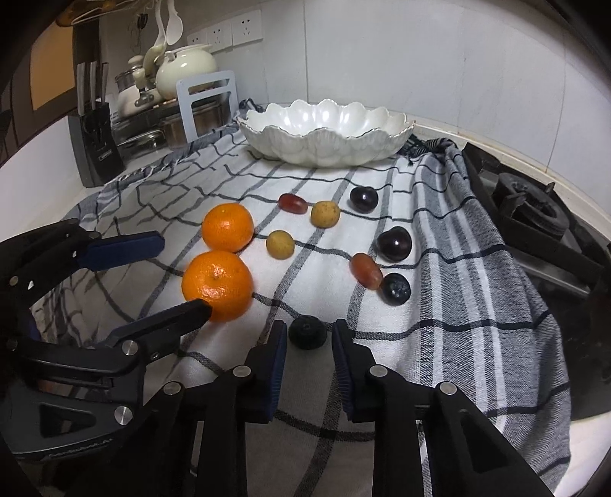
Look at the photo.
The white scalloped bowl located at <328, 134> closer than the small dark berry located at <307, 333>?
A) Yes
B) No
B) No
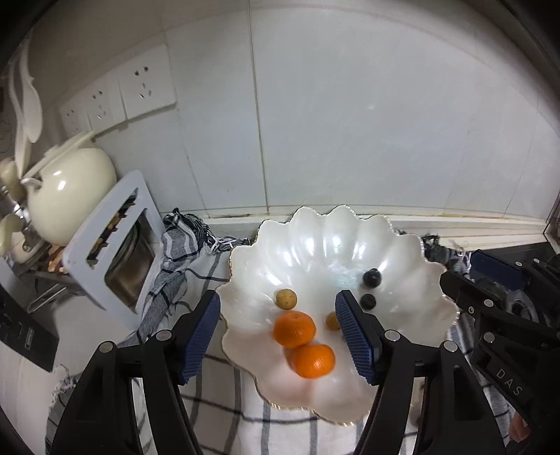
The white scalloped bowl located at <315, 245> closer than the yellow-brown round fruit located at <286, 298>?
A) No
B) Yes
A) No
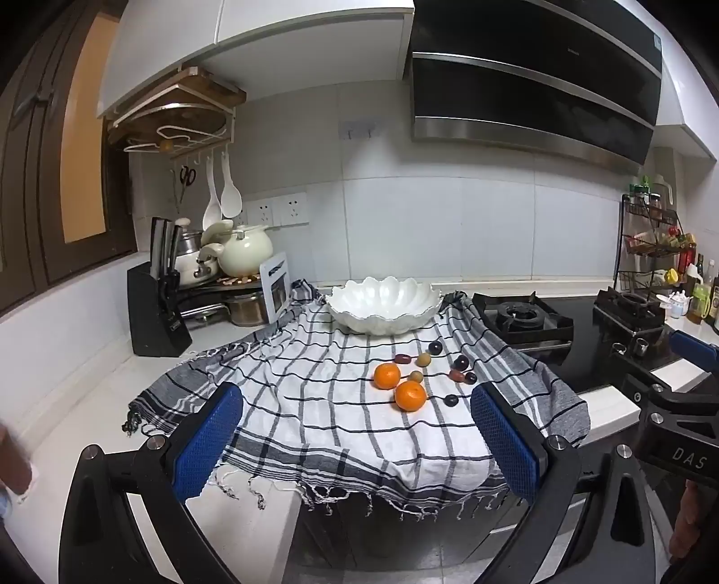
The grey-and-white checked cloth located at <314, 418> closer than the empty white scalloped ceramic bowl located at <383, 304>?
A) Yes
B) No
A) Yes
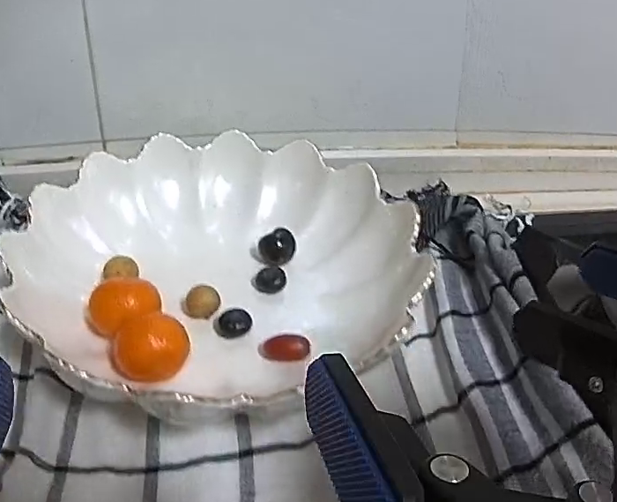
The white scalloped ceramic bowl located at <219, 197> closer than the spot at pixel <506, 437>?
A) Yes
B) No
B) No
